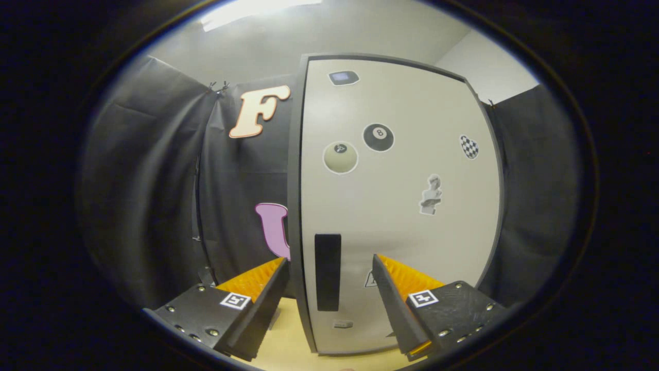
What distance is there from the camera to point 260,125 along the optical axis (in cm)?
63.7

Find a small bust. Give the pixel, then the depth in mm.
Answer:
(431,195), 208 mm

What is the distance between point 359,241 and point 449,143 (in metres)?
0.22

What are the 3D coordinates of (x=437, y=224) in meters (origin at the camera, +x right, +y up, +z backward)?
(0.149, -0.054, -0.205)

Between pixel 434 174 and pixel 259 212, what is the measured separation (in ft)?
2.05

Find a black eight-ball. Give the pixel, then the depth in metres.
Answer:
[379, 137], 0.212 metres

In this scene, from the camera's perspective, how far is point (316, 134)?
8.28 inches

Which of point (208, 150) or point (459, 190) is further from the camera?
point (208, 150)

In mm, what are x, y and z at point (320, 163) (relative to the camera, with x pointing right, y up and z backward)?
(-16, 42, -208)

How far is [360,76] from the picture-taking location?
22.1 centimetres

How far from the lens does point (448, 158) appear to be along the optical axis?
0.21 meters

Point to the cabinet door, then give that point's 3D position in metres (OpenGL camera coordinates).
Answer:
[412,247], at (0.109, -0.087, -0.203)

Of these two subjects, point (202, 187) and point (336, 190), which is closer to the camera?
point (336, 190)

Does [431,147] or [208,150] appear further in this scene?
[208,150]

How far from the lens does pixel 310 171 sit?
207mm

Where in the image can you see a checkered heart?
[469, 147]

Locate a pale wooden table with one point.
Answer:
(288, 344)

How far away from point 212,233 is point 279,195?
418 mm

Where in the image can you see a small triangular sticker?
[370, 280]

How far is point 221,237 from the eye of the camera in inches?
24.61

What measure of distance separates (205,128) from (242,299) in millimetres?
933

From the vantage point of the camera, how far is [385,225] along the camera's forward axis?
0.20 m

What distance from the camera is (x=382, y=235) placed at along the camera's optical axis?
0.669ft
